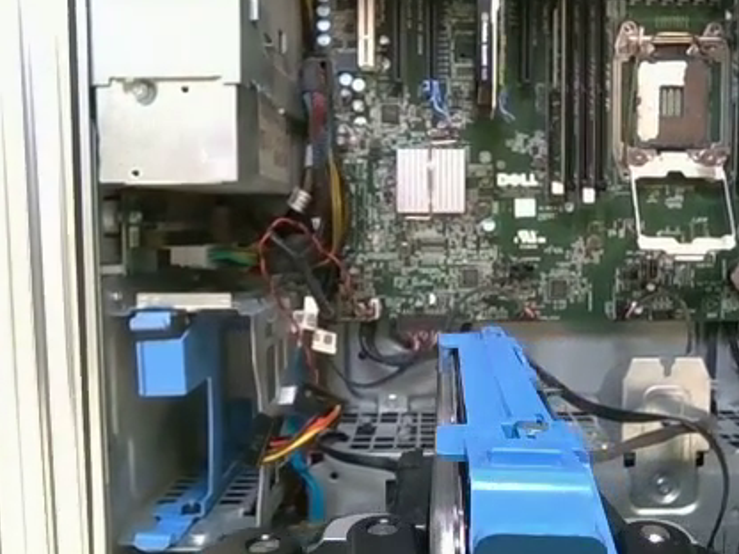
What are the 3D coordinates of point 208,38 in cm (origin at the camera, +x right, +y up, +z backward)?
(-7.0, 10.6, -31.7)

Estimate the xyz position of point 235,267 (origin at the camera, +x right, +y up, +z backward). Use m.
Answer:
(-0.075, 0.006, -0.405)

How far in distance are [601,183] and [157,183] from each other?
26.8cm

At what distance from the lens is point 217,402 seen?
38.6 cm

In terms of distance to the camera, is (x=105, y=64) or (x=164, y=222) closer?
(x=105, y=64)

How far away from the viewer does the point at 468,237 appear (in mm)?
458

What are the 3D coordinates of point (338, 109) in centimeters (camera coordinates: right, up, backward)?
(-1.9, 10.9, -45.8)

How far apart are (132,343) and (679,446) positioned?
294mm

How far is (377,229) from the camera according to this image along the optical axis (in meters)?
0.463

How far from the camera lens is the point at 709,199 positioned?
1.457ft

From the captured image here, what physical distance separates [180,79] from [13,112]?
0.791ft

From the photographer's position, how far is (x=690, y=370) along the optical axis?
37.4cm

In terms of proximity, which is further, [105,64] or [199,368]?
[199,368]

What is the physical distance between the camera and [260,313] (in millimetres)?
344

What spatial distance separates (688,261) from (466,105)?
18.0 cm

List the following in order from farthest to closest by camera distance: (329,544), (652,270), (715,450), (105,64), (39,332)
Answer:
(39,332) → (652,270) → (715,450) → (105,64) → (329,544)

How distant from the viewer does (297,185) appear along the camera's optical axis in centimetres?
45.8

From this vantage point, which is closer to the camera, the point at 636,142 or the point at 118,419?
the point at 118,419

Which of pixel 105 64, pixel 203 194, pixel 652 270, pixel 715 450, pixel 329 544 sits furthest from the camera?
pixel 652 270

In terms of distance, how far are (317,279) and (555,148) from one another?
6.86 inches

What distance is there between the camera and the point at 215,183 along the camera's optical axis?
0.326m

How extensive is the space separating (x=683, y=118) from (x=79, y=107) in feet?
1.158

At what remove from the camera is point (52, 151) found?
50.0 cm
